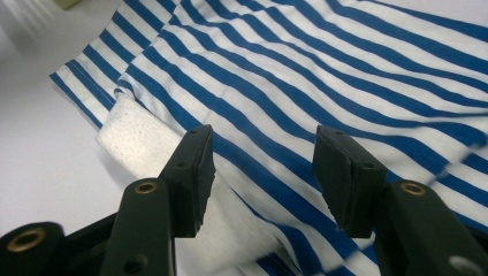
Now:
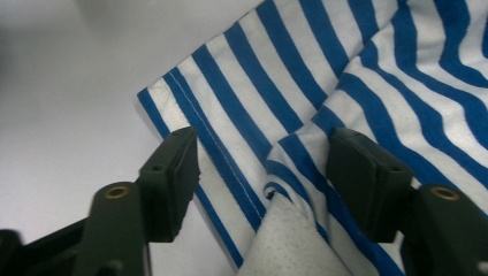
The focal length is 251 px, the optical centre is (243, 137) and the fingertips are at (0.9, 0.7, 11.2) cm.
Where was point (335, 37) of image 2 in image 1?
[157, 19]
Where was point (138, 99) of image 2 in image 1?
[52, 80]
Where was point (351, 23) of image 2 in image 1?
[162, 10]
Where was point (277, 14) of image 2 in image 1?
[122, 17]
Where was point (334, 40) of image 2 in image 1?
[157, 21]
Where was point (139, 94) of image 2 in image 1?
[52, 77]
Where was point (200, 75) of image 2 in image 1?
[89, 60]
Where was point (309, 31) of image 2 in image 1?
[142, 21]
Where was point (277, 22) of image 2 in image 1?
[124, 21]
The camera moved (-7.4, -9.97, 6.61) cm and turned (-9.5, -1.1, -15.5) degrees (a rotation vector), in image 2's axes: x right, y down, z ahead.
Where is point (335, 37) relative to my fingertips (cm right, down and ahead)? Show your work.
In image 1: (157, 19)
Lens distortion: small
With the camera's turn undone = (157, 19) rotated by (9.5, 1.1, 15.5) degrees = (197, -56)
Shift in x = 197 - 335 = -138 px
Pixels from centre = 197 - 243 = -46 px
Depth = (focal length × move right - pixels from centre × move ahead) / shift = (251 × (-7.4) - (-46) × 6.61) / (-138) = (-1857.4 - (-304.06)) / (-138) = -1553.34 / (-138) = 11.3 cm
Right of the camera = (x - centre x) × depth / focal length = (335 - 243) × 11.3 / 251 = 4.1 cm
Down from the camera = (y - centre y) × depth / focal length = (37 - 137) × 11.3 / 251 = -4.5 cm
From the fingertips = (right, down, depth) - fingertips = (4.1, -4.5, 11.3) - (0.9, 0.7, 11.2) = (3.2, -5.2, 0.1) cm
Between the fingers? no
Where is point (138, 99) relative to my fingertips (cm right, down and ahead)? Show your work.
In image 1: (52, 80)
Lens distortion: small
With the camera's turn undone = (52, 80) rotated by (9.5, 1.1, 15.5) degrees = (75, -17)
Shift in y = -17 - 99 = -116 px
Pixels from centre = -17 - 137 = -154 px
Depth = (focal length × move down - pixels from centre × move ahead) / shift = (251 × (-9.97) - (-154) × 6.61) / (-116) = (-2502.47 - (-1017.94)) / (-116) = -1484.53 / (-116) = 12.8 cm
Right of the camera = (x - centre x) × depth / focal length = (138 - 243) × 12.8 / 251 = -5.4 cm
Down from the camera = (y - centre y) × depth / focal length = (99 - 137) × 12.8 / 251 = -1.9 cm
From the fingertips = (right, down, depth) - fingertips = (-5.4, -1.9, 12.8) - (0.9, 0.7, 11.2) = (-6.3, -2.6, 1.6) cm
Between the fingers? no
